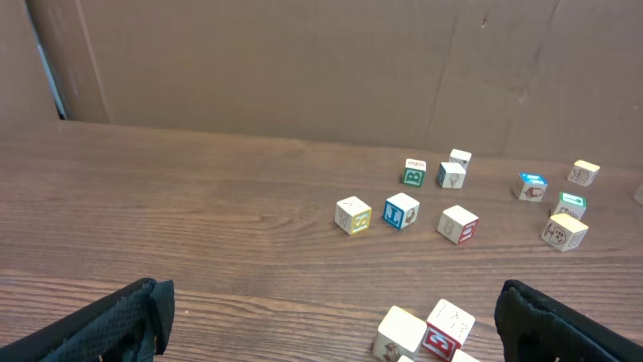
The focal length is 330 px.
Which of these two is further from the camera: the point at (433,313), the point at (491,36)? Answer: The point at (491,36).
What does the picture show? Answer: Small cubes with coloured faces are scattered on a brown wood-grain surface in front of a plain brown wall, with two black gripper fingers at the lower edges.
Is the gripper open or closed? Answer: The gripper is open.
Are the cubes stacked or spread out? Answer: The cubes are mostly spread out across the surface.
